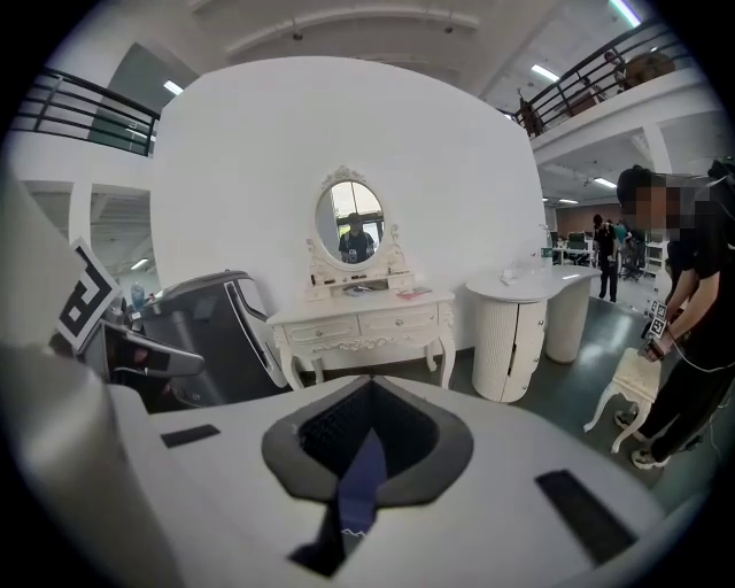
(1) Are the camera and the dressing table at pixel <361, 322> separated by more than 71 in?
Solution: No
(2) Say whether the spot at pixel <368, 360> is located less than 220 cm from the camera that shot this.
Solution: Yes
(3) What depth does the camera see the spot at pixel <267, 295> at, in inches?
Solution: Approx. 48.0 in
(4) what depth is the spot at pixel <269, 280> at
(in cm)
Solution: Approx. 119.3 cm
